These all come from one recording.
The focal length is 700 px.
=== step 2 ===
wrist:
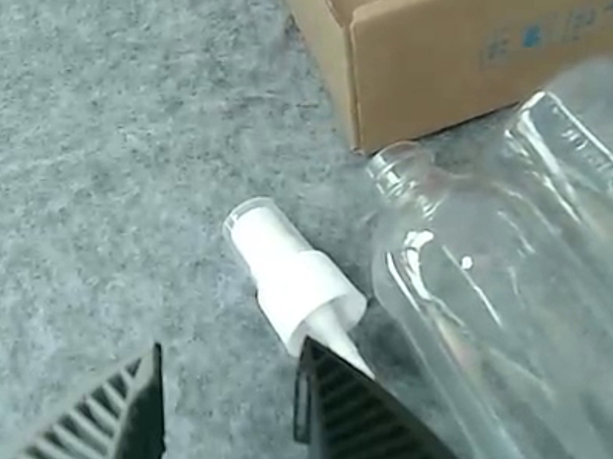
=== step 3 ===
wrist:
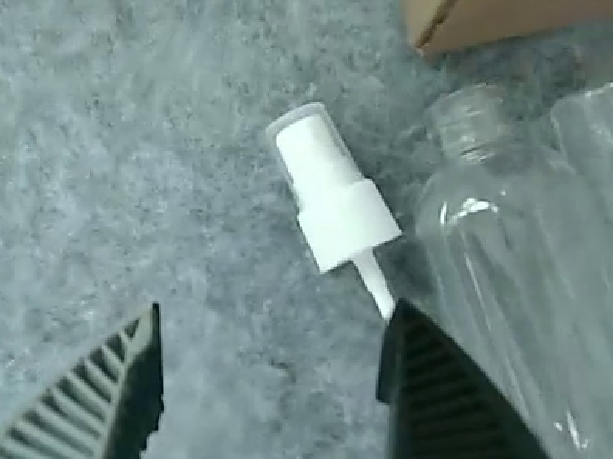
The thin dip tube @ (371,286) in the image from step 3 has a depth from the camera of 18.9 centimetres.
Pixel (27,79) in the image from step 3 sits 22.1 centimetres from the camera.
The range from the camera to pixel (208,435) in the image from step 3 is 20.1 centimetres.
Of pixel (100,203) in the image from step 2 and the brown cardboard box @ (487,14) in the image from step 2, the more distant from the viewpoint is pixel (100,203) in the image from step 2.
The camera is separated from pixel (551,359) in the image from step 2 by 16.1 centimetres.
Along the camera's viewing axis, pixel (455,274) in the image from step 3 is 20.2 centimetres out.
